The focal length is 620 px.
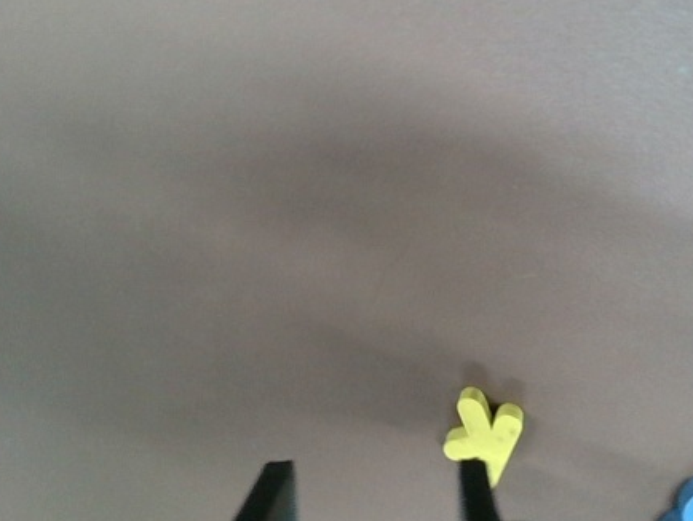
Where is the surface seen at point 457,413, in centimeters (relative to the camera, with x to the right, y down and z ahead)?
(3.8, 5.1, 20.6)

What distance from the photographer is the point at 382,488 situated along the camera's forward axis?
8.83 inches

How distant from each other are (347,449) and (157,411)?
0.250 feet

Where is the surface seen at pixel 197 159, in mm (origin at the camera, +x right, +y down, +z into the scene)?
(-48, -33, 209)

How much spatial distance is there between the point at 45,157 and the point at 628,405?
0.214 m

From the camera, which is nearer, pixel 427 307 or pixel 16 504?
pixel 427 307

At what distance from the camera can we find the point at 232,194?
0.209m

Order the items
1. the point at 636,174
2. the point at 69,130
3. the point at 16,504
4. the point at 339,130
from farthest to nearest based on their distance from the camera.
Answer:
the point at 16,504, the point at 69,130, the point at 339,130, the point at 636,174

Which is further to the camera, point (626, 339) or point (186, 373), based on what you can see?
point (186, 373)

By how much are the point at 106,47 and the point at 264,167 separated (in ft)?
0.212

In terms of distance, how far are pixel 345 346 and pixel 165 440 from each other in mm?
89

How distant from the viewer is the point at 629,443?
19.0 cm

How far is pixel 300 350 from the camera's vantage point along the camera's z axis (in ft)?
0.716

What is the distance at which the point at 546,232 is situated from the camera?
180mm

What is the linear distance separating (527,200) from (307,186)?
6.9 cm

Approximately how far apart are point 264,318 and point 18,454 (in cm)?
13.8

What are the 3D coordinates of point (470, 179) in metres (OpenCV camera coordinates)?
(0.037, -0.024, 0.183)

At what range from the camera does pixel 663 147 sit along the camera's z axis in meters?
0.163

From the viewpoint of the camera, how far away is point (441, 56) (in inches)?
6.92

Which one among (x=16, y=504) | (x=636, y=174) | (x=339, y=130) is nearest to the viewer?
(x=636, y=174)

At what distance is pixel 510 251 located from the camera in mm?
185

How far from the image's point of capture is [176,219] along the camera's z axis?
0.718 ft

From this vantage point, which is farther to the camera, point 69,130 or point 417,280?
point 69,130
